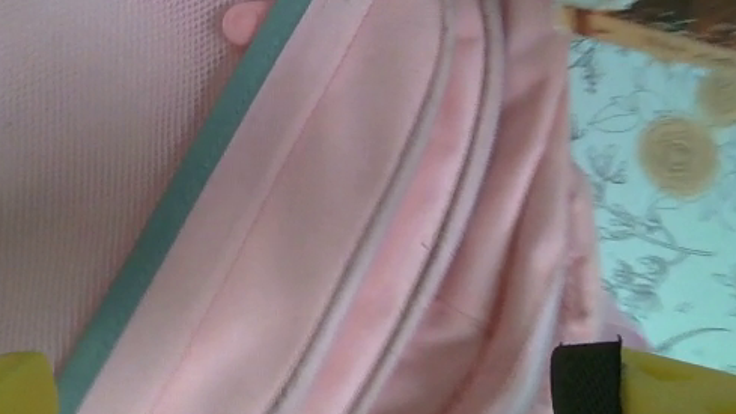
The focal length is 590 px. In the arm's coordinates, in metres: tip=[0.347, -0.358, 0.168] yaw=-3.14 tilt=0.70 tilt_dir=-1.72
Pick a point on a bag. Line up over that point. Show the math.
Bag: pixel (264, 250)
Going straight down, the gripper lands at: (271, 342)
Offset right in the image ≈ -0.003 m
Offset up in the image ≈ 0.027 m
Image right, in the arm's axes = (cos(yaw), sin(yaw)) = (cos(-3.14), sin(-3.14)) = (-1.000, -0.002)
Image up, in the arm's axes = (-sin(yaw), cos(yaw)) = (0.002, -1.000)
Move = offset right × image right + offset up × image up = -0.003 × (-1.000, -0.002) + 0.027 × (0.002, -1.000) = (0.003, -0.027) m
New position = tip + move = (0.347, -0.358) + (0.003, -0.027) = (0.350, -0.385) m
Length of the move = √(0.003² + (-0.027)²) = 0.027 m
Already lined up (within 0.02 m)? 0.027 ≥ 0.02, so no
